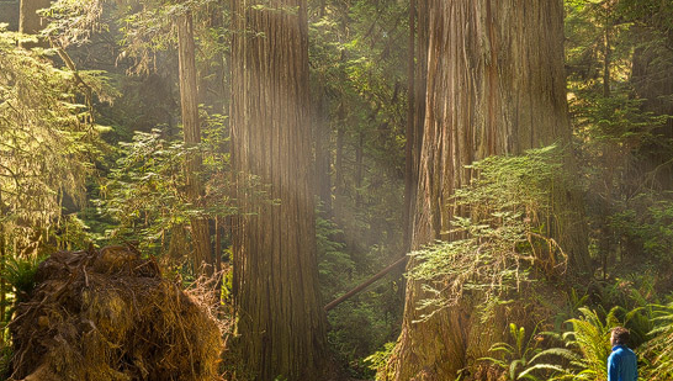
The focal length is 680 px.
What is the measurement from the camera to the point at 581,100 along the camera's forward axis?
14.1 metres

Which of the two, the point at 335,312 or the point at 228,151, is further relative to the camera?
the point at 335,312

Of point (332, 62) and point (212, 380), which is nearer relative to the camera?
point (212, 380)

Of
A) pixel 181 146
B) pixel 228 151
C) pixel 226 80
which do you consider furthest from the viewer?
pixel 226 80

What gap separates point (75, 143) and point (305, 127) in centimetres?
312

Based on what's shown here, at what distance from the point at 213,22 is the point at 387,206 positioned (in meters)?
8.00

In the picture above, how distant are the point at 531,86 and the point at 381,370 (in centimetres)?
296

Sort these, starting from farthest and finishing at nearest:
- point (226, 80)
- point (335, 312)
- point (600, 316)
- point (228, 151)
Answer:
point (226, 80) → point (335, 312) → point (228, 151) → point (600, 316)

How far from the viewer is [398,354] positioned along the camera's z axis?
6.20 m

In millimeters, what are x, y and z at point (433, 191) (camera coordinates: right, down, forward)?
(880, 16, 6308)

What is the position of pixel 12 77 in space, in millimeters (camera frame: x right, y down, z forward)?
(-3898, -1363, 8083)

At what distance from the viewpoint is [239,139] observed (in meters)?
9.08

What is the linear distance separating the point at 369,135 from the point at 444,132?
11582 mm

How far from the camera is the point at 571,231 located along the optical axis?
19.2 feet

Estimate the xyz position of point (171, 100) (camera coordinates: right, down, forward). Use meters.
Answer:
(-4.71, -2.56, 19.39)

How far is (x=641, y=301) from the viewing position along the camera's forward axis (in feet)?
18.0

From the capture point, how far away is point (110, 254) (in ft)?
17.7

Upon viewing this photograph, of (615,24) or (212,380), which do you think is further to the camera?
(615,24)

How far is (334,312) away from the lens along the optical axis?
12.4 m

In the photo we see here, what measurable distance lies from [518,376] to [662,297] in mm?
1940

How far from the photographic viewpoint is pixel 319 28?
14.8 meters

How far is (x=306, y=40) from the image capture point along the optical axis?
9.81 m

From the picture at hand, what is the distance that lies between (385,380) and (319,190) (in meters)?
11.5
